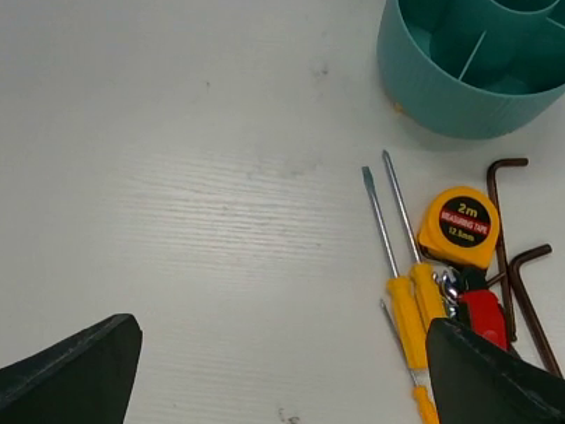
<question>Pushed sideways the long way to the frame's border, which border does the round teal plastic organiser near (462,95) hit, right or left?</question>
<answer>left</answer>
<question>To drag the black L-shaped hex keys near (529,256) toward the middle of the image, which side of it do you hold, right or left?</question>
<answer>left</answer>
<question>I want to add a text label beside the black L-shaped hex keys near (529,256) on its side away from the gripper. Should it go to the left or right of the black L-shaped hex keys near (529,256)?</question>
<answer>right</answer>
